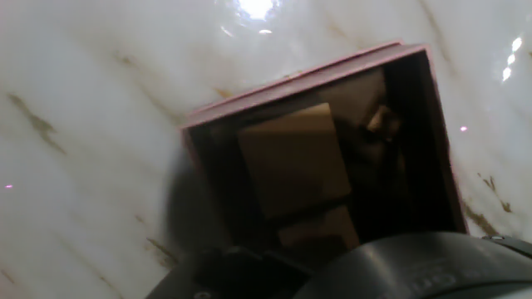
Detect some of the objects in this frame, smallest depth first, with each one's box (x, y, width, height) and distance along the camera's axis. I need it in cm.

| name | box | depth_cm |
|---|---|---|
| brown cardboard piece | [239, 104, 112, 114] | 22.8 |
| pink box | [181, 42, 287, 206] | 30.2 |

